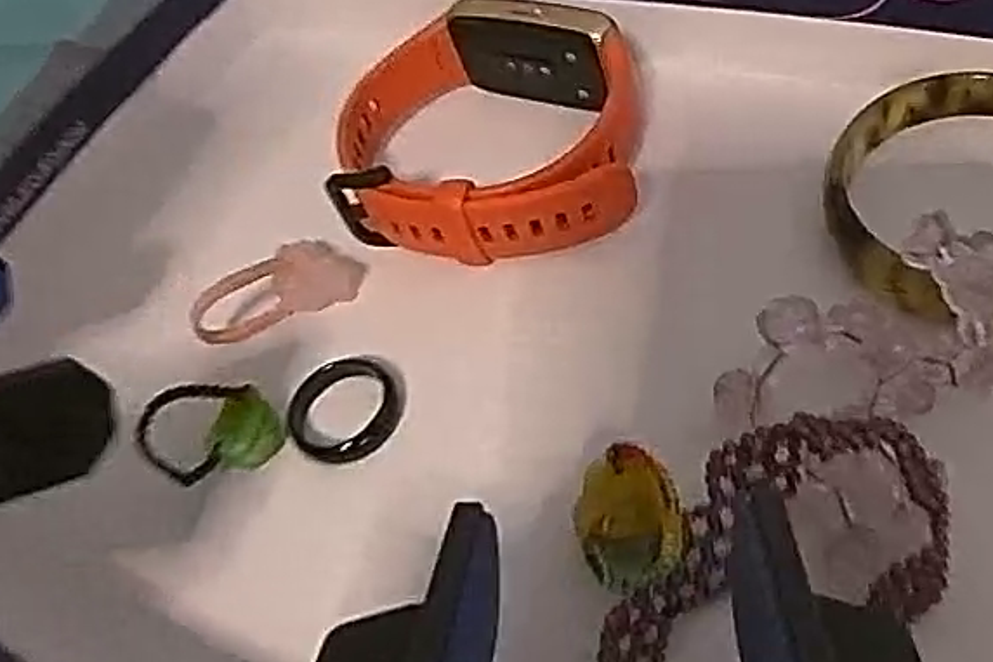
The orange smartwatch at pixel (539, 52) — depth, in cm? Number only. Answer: 23.1
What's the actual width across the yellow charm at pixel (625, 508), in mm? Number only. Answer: 16
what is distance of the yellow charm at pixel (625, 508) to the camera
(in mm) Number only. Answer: 159
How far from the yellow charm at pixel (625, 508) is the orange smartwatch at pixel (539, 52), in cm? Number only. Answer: 11.1
